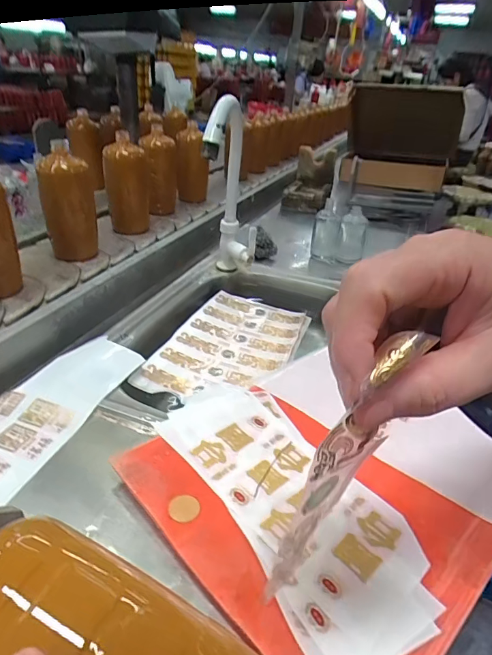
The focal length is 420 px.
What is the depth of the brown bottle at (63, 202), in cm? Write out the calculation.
Endpoints: (59, 143), (76, 262)
Real size ≈ 20.5 cm
Size in pixels = sqrt((76 - 59)^2 + (262 - 143)^2) = 120 px
Distance from the camera = focal length * real size / size in pixels = 420 * 20.5 / 120 = 71.8 cm
